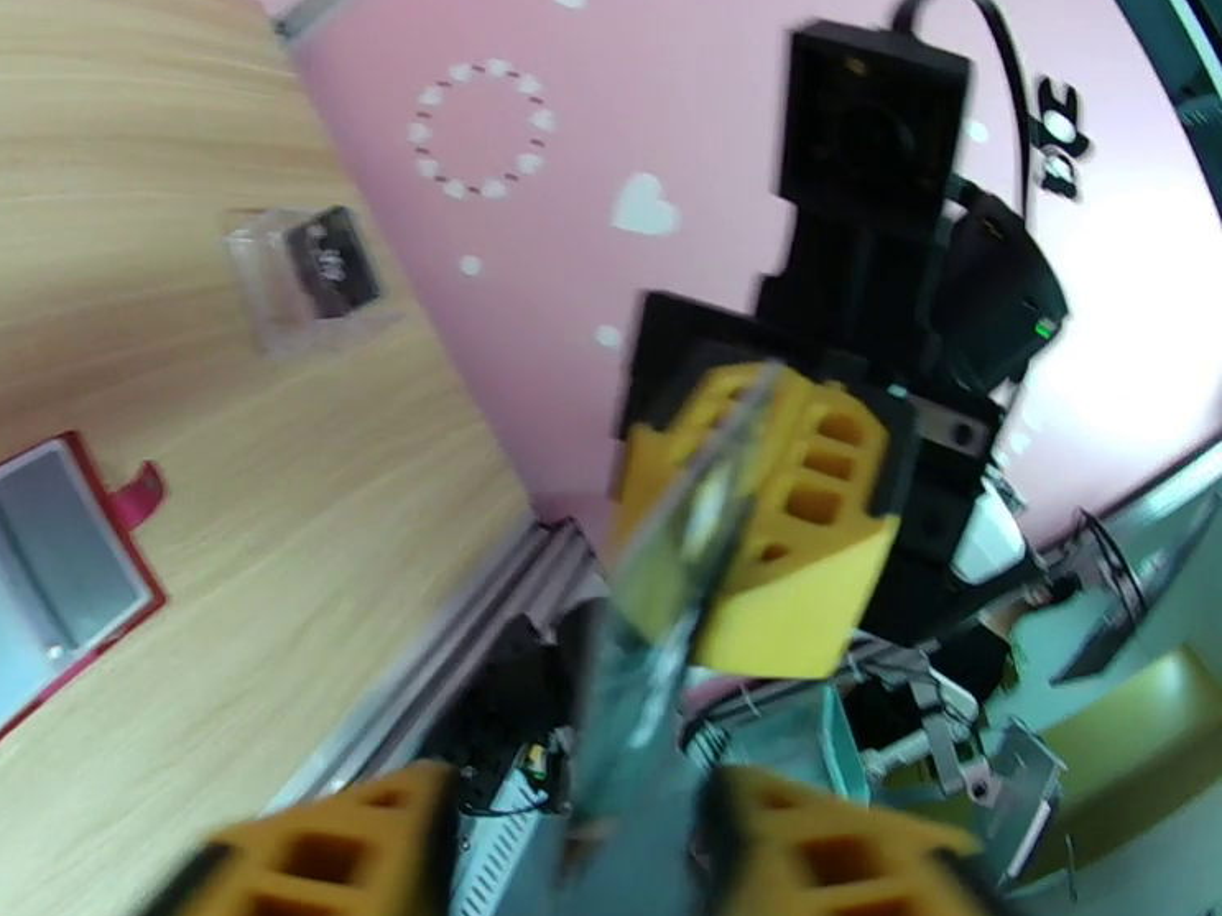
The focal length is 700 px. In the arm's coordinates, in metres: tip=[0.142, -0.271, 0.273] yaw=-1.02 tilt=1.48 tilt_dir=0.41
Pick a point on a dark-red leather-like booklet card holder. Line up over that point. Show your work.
Dark-red leather-like booklet card holder: at (22, 589)
Where the gripper would land: (47, 854)
Gap right in the image ≈ -0.062 m
Gap up in the image ≈ 0.100 m
Image right, in the arm's axes = (cos(yaw), sin(yaw)) = (cos(-1.02), sin(-1.02)) = (0.523, -0.852)
Image up, in the arm's axes = (-sin(yaw), cos(yaw)) = (0.852, 0.523)
Move = gap right × image right + gap up × image up = -0.062 × (0.523, -0.852) + 0.100 × (0.852, 0.523) = (0.053, 0.105) m
Target = tip + move = (0.142, -0.271) + (0.053, 0.105) = (0.195, -0.166) m
Distance to move = √(0.053² + 0.105²) = 0.118 m
Lined up already (within 0.02 m)? 0.118 ≥ 0.02, so no
